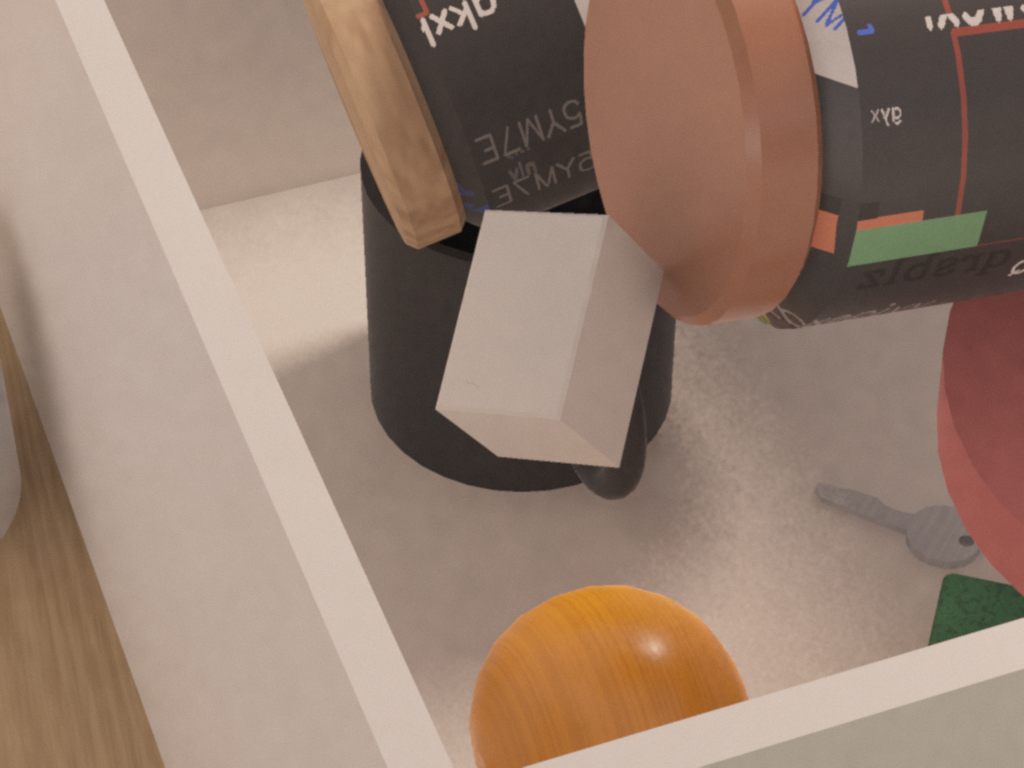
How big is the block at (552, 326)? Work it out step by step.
Physical size ≈ 4.9 cm
Edges: (522, 458), (578, 214)
Size in pixels = √((578 − 522)² + (458 − 214)²) = 250 px
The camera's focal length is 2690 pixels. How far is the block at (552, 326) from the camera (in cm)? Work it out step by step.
Distance from the camera = focal length × physical size ÷ size in pixels = 2690 × 4.9 ÷ 250 = 52.7 cm
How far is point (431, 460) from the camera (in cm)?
70.5
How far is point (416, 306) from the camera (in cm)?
67.0
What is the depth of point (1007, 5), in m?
0.481
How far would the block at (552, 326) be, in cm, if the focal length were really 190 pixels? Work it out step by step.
Distance from the camera = focal length × physical size ÷ size in pixels = 190 × 4.9 ÷ 250 = 3.7 cm
